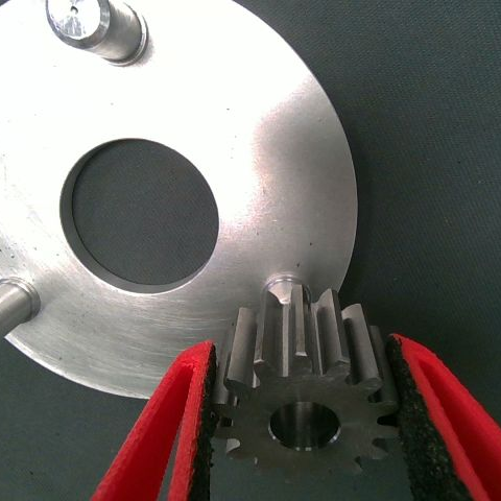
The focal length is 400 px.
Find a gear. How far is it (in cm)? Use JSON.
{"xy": [305, 386], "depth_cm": 8.0}
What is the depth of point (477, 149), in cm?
12.6
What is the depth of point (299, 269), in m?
0.134
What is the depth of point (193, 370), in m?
0.084
